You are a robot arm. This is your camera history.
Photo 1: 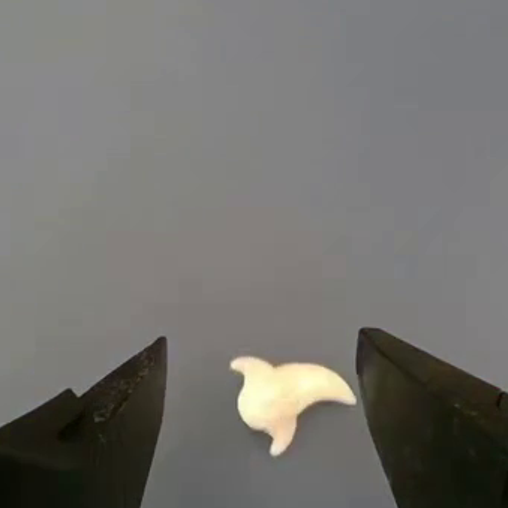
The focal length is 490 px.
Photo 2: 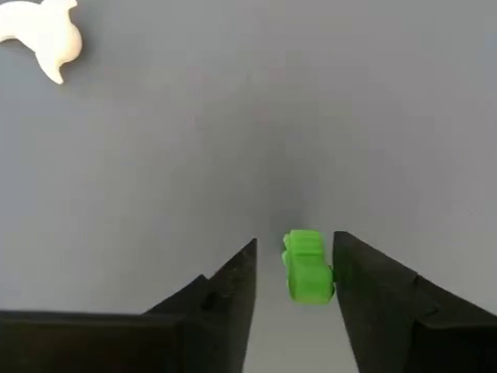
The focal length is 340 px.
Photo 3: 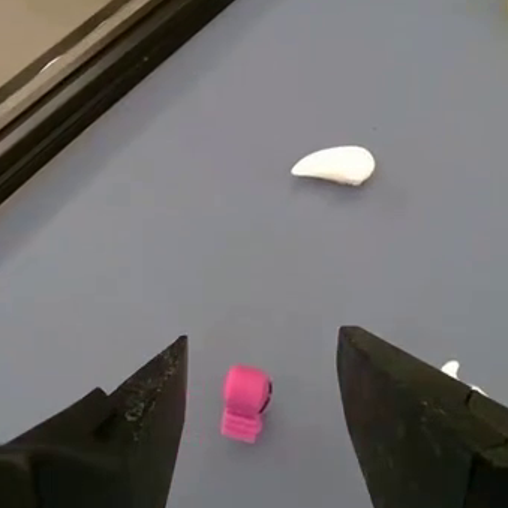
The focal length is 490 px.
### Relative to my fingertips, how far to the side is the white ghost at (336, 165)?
1.6in right

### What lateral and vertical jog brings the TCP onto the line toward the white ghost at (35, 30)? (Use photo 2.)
3.0in left and 2.6in up

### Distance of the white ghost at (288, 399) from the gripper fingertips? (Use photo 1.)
1.0in

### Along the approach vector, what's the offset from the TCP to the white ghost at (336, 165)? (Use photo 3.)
3.7in

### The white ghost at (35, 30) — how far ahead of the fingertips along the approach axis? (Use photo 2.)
0.6in

